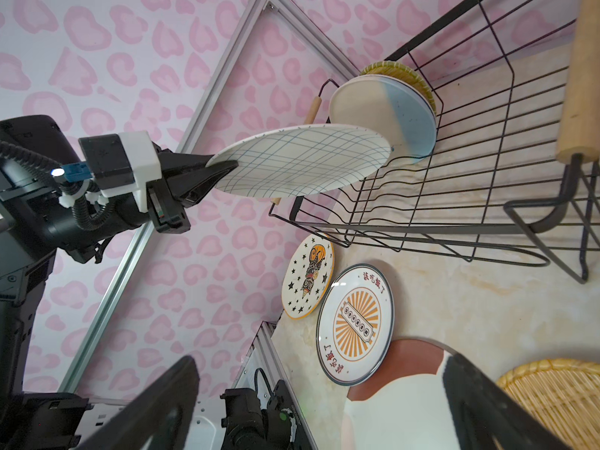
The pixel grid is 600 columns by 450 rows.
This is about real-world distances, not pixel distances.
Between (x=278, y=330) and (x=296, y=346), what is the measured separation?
0.11 m

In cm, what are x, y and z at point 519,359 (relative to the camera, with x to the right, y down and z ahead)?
(23.6, 13.5, 25.1)

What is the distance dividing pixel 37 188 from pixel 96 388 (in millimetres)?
634

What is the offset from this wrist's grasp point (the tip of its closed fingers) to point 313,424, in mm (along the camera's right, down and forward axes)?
(21, 290, 364)

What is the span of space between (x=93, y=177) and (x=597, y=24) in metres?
0.34

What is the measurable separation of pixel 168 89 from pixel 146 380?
27.46 inches

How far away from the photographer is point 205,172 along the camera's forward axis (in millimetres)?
295

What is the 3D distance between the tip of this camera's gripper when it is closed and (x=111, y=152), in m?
0.21

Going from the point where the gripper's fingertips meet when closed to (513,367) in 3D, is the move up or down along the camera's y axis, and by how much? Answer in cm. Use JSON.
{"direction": "down", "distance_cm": 9.2}

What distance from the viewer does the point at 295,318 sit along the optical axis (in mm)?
607

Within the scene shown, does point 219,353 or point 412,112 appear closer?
point 412,112

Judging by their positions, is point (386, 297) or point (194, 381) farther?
point (386, 297)

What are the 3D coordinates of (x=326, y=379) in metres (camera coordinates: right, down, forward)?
(0.053, 0.274, 0.473)

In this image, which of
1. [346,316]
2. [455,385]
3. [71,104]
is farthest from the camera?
[71,104]

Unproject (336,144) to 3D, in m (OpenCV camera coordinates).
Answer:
(0.045, -0.089, 0.299)

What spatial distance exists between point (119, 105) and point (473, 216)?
0.72 metres

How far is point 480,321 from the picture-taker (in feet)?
0.97

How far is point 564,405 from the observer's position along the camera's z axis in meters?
0.20

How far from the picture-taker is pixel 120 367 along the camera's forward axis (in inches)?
26.84

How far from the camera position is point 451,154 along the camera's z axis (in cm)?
43.2

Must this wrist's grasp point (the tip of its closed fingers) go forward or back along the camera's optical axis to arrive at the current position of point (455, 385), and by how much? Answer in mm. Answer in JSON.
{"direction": "back", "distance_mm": 17}

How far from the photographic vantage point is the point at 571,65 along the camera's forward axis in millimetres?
140

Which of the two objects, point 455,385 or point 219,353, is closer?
point 455,385

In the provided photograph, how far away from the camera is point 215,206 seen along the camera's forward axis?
0.68m

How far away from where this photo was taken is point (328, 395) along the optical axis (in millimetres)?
454

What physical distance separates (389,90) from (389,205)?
20.8cm

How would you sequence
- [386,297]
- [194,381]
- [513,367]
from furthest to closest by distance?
[386,297] > [513,367] > [194,381]
